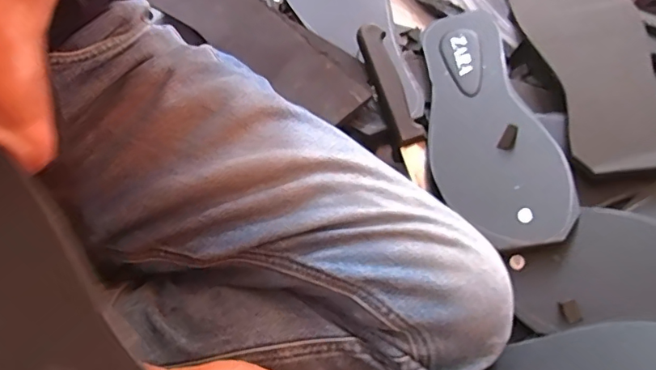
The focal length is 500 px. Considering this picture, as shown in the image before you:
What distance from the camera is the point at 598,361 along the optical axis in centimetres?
34.2

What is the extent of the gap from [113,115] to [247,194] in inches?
4.45

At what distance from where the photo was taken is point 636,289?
37.5 cm

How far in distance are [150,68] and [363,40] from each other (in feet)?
0.658

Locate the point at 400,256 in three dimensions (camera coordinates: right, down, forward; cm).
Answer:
(4.6, 4.5, 31.8)

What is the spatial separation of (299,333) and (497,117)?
0.253 metres

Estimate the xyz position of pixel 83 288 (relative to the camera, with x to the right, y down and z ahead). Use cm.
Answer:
(-9.9, 4.2, 20.2)

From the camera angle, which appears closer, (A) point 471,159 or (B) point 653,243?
(B) point 653,243

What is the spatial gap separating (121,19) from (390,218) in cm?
25.4

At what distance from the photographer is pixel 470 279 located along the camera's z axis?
31.6 centimetres

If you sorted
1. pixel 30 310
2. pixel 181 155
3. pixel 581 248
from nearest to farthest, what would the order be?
pixel 30 310, pixel 181 155, pixel 581 248

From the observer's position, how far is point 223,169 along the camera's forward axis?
13.43 inches

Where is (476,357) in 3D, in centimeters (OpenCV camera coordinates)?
(9.2, 10.8, 31.8)

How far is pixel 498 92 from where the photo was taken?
0.457m

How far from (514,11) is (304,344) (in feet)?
1.324

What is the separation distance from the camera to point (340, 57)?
47.9 centimetres

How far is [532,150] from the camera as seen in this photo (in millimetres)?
421

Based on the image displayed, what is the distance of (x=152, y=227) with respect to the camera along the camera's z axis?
343 millimetres

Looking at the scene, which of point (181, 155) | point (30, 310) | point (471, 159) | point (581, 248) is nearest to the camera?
point (30, 310)

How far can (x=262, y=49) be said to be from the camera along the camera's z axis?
18.97 inches

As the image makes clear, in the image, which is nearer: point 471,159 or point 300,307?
point 300,307

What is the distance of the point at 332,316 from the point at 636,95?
0.312 meters
